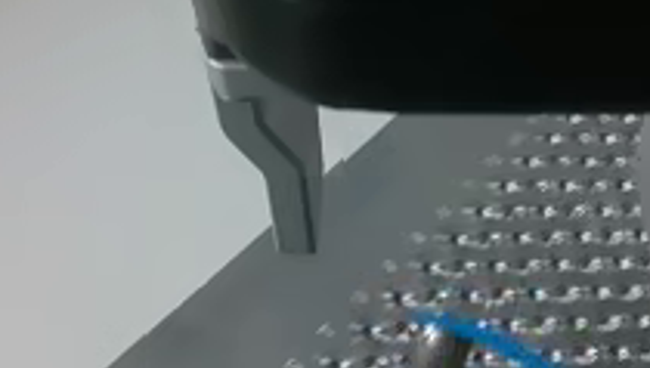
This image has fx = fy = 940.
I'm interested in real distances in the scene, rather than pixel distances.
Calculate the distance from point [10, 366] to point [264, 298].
9.3 centimetres.
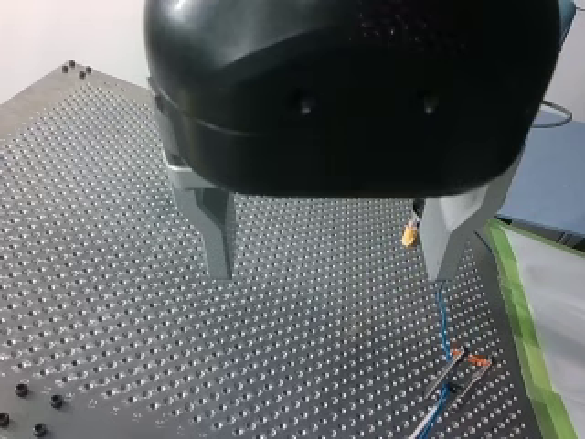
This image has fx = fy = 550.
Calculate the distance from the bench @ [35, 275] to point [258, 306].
24.2 centimetres.
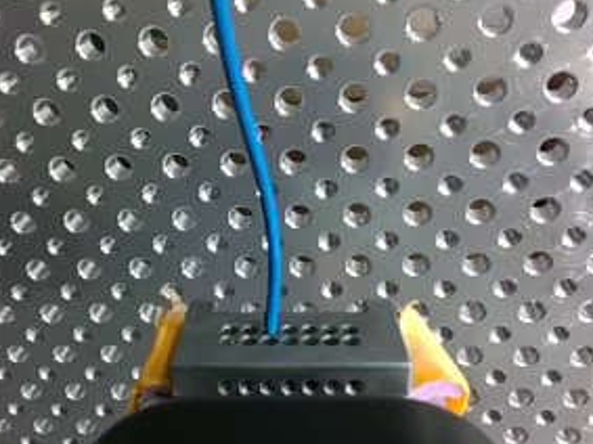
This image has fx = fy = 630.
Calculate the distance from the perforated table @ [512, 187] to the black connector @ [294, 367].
13.3 centimetres.
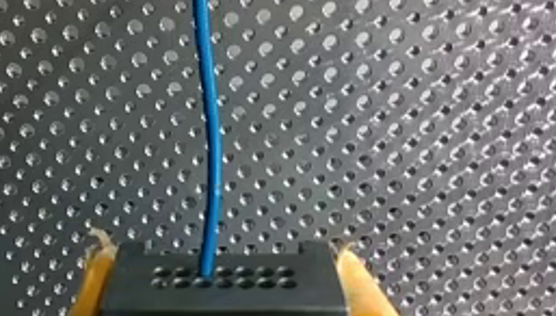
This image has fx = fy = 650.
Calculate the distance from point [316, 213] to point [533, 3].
18.5 centimetres.
